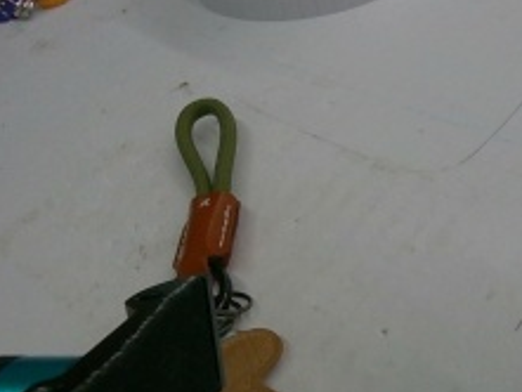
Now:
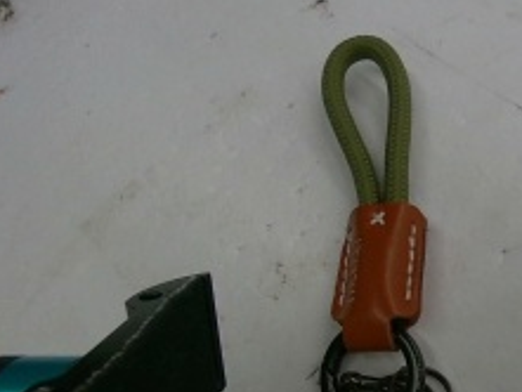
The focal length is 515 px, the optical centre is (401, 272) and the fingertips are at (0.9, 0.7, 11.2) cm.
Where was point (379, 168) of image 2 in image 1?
[211, 176]
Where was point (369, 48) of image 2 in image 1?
[209, 106]
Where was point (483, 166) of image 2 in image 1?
[286, 172]
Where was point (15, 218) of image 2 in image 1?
out of view
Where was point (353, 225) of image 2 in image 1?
[190, 211]
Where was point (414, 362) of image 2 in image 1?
[225, 288]
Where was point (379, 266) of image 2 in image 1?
[203, 230]
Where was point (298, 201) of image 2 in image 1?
[158, 208]
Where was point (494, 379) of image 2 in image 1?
[283, 293]
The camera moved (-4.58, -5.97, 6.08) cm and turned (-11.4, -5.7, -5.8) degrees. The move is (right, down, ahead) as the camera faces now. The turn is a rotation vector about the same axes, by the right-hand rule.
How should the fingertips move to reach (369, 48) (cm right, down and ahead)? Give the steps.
Same point in image 1: (209, 106)
Lens distortion: small
With the camera's turn undone = (209, 106) rotated by (11.4, 5.7, 5.8) degrees = (275, -27)
Parallax in x = 275 - 369 = -94 px
Pixels from centre = 275 - 401 = -126 px
Depth = (focal length * move right - pixels from centre * move ahead) / parallax = (515 * (-4.58) - (-126) * 6.08) / (-94) = (-2358.7 - (-766.08)) / (-94) = -1592.62 / (-94) = 16.9 cm
Right of the camera = (x - centre x) * depth / focal length = (369 - 401) * 16.9 / 515 = -1.1 cm
Down from the camera = (y - centre y) * depth / focal length = (48 - 272) * 16.9 / 515 = -7.4 cm
Offset = (right, down, depth) - fingertips = (-1.1, -7.4, 16.9) - (0.9, 0.7, 11.2) = (-2.0, -8.1, 5.7) cm
Between the fingers? no
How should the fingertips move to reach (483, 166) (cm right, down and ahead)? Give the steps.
Same point in image 1: (286, 172)
Lens distortion: small
With the camera's turn undone = (286, 172) rotated by (11.4, 5.7, 5.8) degrees = (350, 53)
Parallax in x = 350 - 483 = -133 px
Pixels from centre = 350 - 401 = -51 px
Depth = (focal length * move right - pixels from centre * move ahead) / parallax = (515 * (-4.58) - (-51) * 6.08) / (-133) = (-2358.7 - (-310.08)) / (-133) = -2048.62 / (-133) = 15.4 cm
Right of the camera = (x - centre x) * depth / focal length = (483 - 401) * 15.4 / 515 = 2.5 cm
Down from the camera = (y - centre y) * depth / focal length = (166 - 272) * 15.4 / 515 = -3.2 cm
Offset = (right, down, depth) - fingertips = (2.5, -3.2, 15.4) - (0.9, 0.7, 11.2) = (1.6, -3.9, 4.2) cm
Between the fingers? no
